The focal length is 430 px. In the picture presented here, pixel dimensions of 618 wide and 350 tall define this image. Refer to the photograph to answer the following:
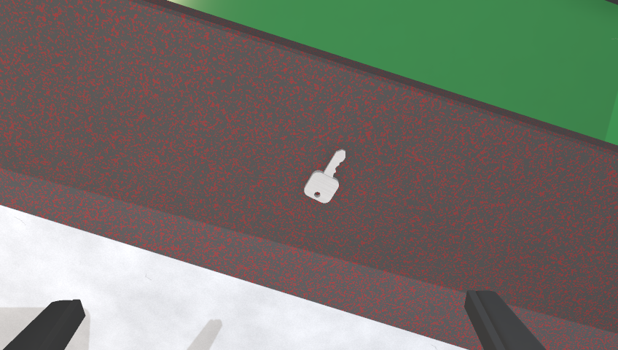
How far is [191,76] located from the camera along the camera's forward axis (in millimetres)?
242

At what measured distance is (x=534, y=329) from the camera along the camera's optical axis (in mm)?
317

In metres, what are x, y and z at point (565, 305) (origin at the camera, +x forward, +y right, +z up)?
(0.306, 0.184, -0.093)

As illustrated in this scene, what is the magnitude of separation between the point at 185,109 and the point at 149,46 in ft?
0.127

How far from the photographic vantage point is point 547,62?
2.877ft

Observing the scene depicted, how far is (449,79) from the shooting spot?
0.897 metres

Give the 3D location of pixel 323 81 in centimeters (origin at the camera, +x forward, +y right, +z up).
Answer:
(24.1, 0.8, 5.3)

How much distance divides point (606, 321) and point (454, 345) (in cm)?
11.0

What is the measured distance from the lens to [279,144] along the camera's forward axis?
25.8cm

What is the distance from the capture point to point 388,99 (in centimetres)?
24.5

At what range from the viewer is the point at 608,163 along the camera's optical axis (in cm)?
25.9

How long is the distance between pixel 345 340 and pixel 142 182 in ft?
0.616

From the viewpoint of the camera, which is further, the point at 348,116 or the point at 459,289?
the point at 459,289

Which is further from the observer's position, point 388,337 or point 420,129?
point 388,337

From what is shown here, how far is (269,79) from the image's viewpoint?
0.241 metres

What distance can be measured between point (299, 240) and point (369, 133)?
8.7 centimetres

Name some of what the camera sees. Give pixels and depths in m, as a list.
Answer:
- key (325, 180): 0.265 m

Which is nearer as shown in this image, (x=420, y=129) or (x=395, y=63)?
(x=420, y=129)
